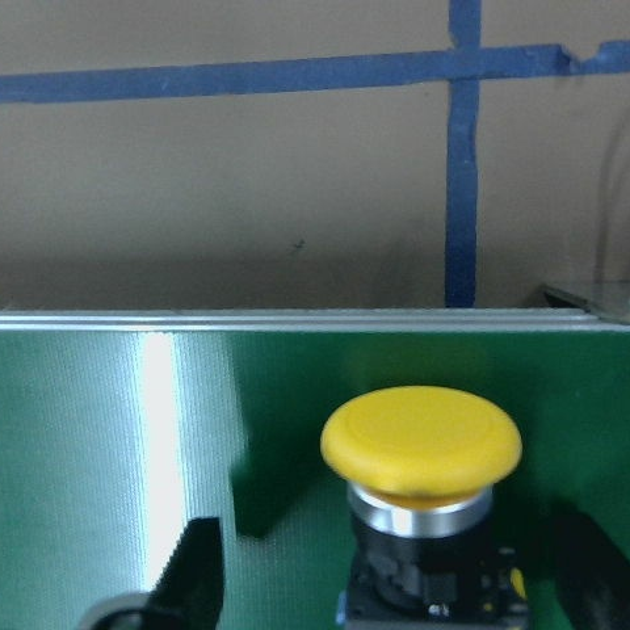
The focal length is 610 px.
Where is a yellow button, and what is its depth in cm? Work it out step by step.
Pixel: (419, 445)
Edges: (322, 446), (520, 446)
Span in pixels = 520 - 322 = 198 px
Actual span ≈ 4.1 cm
Depth = focal length · actual span / span in pixels = 610 · 4.1 / 198 = 12.6 cm
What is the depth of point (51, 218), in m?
0.220
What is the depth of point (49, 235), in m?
0.221
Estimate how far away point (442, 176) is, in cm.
20.4
